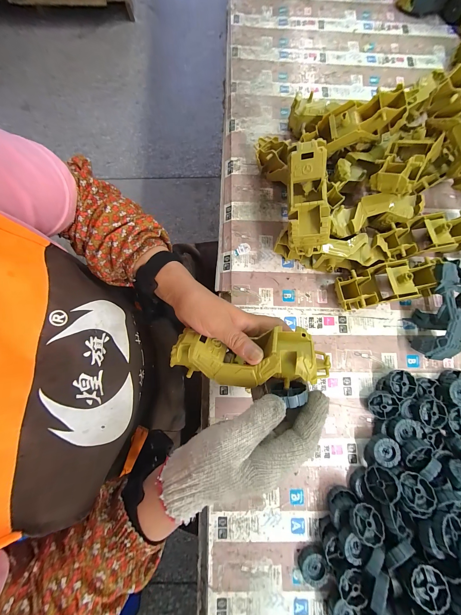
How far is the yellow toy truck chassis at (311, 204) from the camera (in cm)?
32.7
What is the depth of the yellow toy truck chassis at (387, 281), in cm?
34.9
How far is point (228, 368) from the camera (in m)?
0.23
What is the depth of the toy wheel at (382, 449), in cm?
32.5
